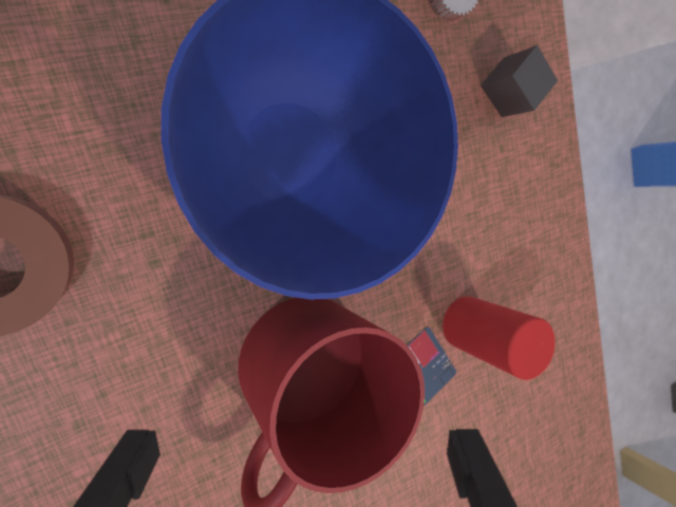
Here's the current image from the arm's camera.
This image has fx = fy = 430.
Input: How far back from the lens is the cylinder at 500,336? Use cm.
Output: 29.3
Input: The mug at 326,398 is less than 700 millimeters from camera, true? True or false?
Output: True
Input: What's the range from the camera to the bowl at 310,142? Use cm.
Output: 28.0
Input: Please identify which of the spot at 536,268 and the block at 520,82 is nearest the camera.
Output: block at 520,82
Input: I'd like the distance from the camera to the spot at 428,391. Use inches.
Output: 13.8
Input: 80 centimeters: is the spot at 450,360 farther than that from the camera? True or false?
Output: False
